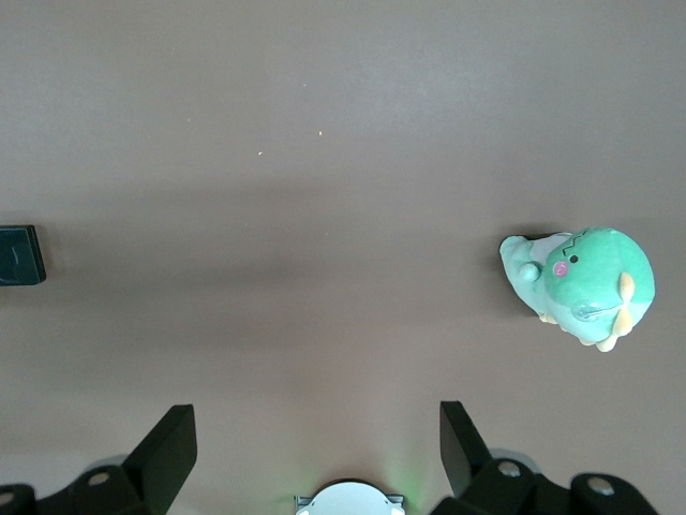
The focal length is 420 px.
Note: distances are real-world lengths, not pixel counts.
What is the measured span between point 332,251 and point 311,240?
0.033 m

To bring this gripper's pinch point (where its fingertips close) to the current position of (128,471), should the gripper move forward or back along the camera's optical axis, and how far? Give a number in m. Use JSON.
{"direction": "back", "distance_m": 0.051}

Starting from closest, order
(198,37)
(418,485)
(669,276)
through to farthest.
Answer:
1. (198,37)
2. (669,276)
3. (418,485)

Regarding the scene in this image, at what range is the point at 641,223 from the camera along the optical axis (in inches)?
22.52

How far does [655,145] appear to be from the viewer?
0.540m

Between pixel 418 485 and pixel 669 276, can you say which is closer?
pixel 669 276

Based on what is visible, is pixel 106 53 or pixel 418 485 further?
pixel 418 485

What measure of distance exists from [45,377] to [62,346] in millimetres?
66

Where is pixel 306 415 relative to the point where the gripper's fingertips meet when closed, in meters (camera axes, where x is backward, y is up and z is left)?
(-0.498, -0.191, 0.053)

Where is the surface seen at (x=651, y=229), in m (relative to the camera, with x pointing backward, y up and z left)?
(-0.574, 0.042, -0.427)

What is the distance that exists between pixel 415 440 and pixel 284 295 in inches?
12.89

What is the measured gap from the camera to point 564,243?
0.461m

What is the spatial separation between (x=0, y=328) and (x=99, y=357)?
0.480 feet

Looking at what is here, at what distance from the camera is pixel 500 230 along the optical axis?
22.57 inches

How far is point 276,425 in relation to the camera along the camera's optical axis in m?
0.667

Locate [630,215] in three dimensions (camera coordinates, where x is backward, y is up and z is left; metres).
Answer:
(-0.568, 0.061, -0.394)

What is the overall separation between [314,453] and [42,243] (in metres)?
0.519

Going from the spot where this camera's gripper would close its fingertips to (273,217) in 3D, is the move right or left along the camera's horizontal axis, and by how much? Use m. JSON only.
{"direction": "left", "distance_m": 0.087}

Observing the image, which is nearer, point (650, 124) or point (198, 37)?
point (198, 37)

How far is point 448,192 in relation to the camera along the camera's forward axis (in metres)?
0.558

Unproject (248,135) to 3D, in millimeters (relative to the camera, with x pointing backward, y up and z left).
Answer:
(-534, 159, 126)

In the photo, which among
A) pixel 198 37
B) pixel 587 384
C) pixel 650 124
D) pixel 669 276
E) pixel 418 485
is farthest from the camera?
pixel 418 485

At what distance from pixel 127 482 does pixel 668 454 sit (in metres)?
0.881

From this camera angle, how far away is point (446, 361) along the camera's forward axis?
0.634m

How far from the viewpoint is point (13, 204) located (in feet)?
1.826

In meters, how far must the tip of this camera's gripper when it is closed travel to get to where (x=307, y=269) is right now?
0.430

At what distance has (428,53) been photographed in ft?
1.662
